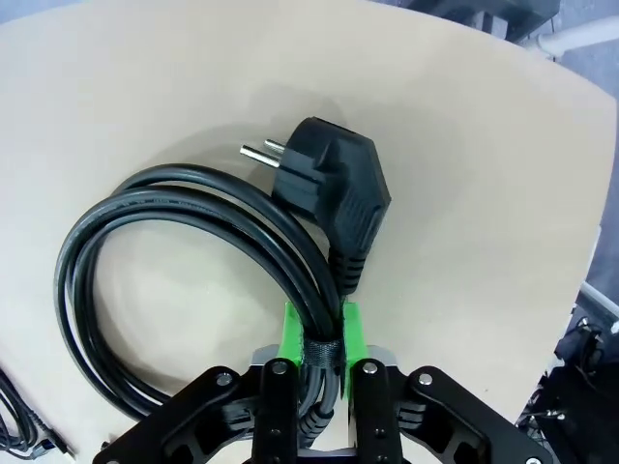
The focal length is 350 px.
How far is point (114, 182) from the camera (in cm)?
14.5
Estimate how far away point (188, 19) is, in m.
0.121
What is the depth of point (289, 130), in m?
0.136
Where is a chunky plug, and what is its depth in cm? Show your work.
Pixel: (330, 179)
Opposite edges: (302, 216), (378, 162)
Size in pixels = sqrt((378 - 302)**2 + (216 - 162)**2) = 93 px
Actual size ~ 3.5 cm
Distance = focal length * actual size / size in pixels = 350 * 3.5 / 93 = 13.2 cm
